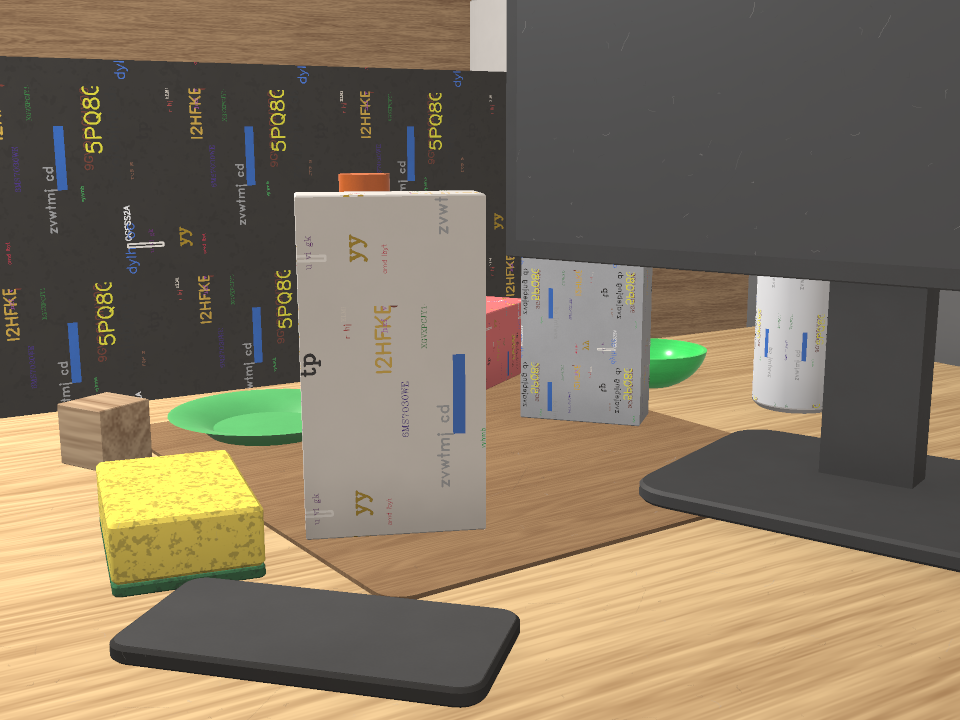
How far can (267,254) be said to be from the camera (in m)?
1.245

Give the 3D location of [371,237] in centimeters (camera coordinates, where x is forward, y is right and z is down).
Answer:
(56.9, -5.5, -6.2)

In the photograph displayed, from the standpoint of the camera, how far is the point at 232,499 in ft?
1.822

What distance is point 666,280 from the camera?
4.179m

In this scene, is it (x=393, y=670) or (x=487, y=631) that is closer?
(x=393, y=670)

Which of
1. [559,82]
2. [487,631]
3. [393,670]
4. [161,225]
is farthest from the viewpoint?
[161,225]

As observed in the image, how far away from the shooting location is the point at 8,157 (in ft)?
3.581

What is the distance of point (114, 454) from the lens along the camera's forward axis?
728mm

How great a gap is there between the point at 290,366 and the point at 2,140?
1.254 ft

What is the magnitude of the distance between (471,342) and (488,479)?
13.8cm

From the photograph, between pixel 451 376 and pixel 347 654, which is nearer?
pixel 347 654

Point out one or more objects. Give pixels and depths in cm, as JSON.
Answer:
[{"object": "cube", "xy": [104, 429], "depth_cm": 71.9}]

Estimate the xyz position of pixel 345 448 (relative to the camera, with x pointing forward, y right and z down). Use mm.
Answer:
(588, -70, 46)

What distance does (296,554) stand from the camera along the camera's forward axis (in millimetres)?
582

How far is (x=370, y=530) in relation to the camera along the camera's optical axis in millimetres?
599

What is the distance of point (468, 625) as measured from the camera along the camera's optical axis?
1.568 ft

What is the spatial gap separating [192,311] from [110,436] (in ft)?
1.654

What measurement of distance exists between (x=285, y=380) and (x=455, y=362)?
72.3cm
